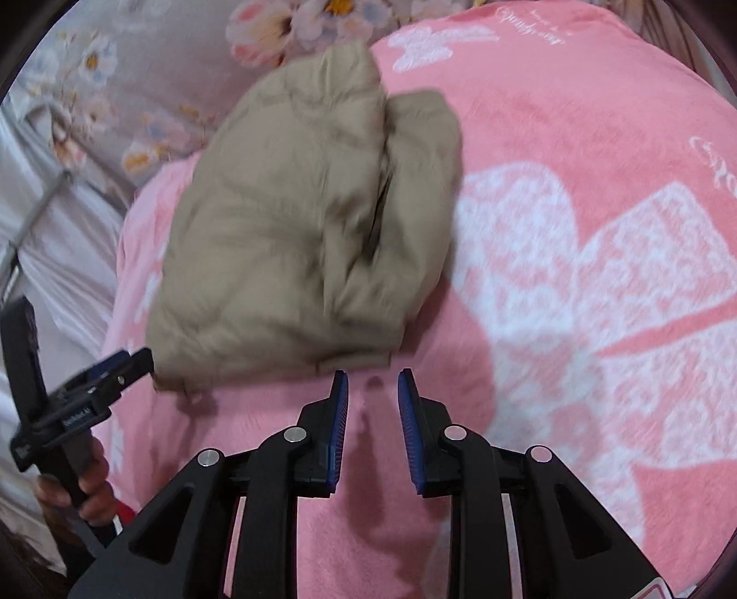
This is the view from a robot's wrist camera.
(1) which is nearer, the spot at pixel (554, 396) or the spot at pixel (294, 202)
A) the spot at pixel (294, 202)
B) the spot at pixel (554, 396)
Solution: B)
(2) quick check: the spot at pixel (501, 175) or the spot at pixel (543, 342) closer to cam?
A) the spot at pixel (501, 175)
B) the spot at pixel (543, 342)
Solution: B)
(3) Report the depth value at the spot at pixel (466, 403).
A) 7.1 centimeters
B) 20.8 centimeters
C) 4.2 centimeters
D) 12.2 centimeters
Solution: D)
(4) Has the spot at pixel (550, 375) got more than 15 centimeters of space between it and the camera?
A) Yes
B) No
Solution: B)
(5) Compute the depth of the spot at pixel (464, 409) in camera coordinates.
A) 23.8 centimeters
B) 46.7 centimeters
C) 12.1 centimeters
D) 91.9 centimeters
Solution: C)
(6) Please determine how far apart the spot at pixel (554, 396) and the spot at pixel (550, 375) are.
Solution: 1.0 centimeters
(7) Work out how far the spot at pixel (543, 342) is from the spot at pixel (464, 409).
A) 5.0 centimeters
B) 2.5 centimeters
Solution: A)
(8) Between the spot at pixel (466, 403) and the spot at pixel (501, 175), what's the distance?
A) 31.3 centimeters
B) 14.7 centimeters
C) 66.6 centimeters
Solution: B)
